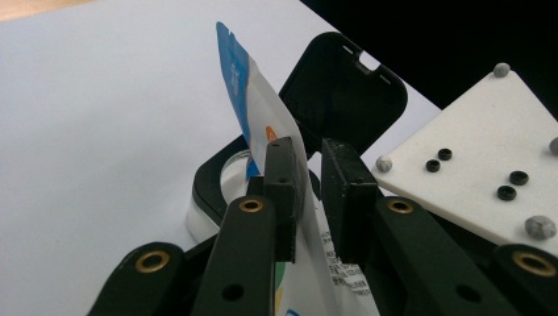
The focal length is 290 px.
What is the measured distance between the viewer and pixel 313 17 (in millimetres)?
487

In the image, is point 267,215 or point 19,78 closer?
point 267,215

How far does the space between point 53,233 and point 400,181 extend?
0.770ft

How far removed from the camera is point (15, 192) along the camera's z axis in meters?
0.210

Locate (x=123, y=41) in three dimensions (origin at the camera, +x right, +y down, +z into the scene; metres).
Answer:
(-0.177, -0.132, 0.320)

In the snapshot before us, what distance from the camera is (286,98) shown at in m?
0.208

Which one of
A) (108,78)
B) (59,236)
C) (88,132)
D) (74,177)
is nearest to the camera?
(59,236)

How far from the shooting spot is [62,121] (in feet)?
0.818

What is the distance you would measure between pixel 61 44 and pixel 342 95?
11.63 inches

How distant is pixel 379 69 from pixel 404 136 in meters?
0.261

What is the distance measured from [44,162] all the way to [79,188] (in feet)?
0.118

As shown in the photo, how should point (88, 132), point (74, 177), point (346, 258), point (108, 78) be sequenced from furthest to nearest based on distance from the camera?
point (108, 78) → point (88, 132) → point (74, 177) → point (346, 258)

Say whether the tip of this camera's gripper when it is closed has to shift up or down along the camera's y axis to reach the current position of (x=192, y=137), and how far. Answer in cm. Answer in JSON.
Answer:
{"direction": "up", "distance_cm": 2.3}

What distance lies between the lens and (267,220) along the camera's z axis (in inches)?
2.67

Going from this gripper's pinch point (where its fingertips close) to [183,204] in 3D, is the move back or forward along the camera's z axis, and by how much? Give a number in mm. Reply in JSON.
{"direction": "forward", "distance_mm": 136}

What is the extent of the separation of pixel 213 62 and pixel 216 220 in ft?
0.781

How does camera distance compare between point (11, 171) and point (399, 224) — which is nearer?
point (399, 224)

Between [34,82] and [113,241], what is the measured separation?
0.172 meters

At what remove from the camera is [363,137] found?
0.191 meters

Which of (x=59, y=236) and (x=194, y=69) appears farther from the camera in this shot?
(x=194, y=69)

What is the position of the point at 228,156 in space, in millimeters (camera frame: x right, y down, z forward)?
(-34, -1, 192)

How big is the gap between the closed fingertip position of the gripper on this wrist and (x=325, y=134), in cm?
9.7

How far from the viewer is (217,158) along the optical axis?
7.42 inches

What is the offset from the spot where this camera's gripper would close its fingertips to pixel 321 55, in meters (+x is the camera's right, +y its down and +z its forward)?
(0.017, -0.067, 0.070)

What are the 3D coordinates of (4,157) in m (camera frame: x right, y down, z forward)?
(-0.212, -0.001, 0.220)

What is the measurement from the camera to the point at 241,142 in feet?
0.662

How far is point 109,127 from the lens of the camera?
0.262 m
